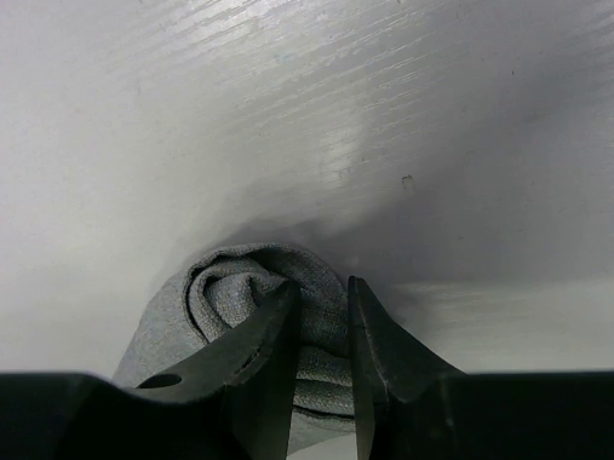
quick q: pixel <239, 240> farther from cam than pixel <338, 173>? Answer yes or no.
Answer:
yes
If I'm looking through this camera, how far away is the bunched grey cloth at pixel <223, 285> (inches)? No need to be exact.
Answer:
6
Give the depth of pixel <469, 295> relative to the camera. (in inches) No need to be exact.
Answer:
6
At what distance from the camera does pixel <57, 42> appear (inches)? No need to be exact.
Answer:
6
Please report the distance between the lens and pixel <480, 251>. (in inches) No need to be exact.
Answer:
5
Say the depth of pixel <21, 91>. (in inches) No need to be exact.
Answer:
6
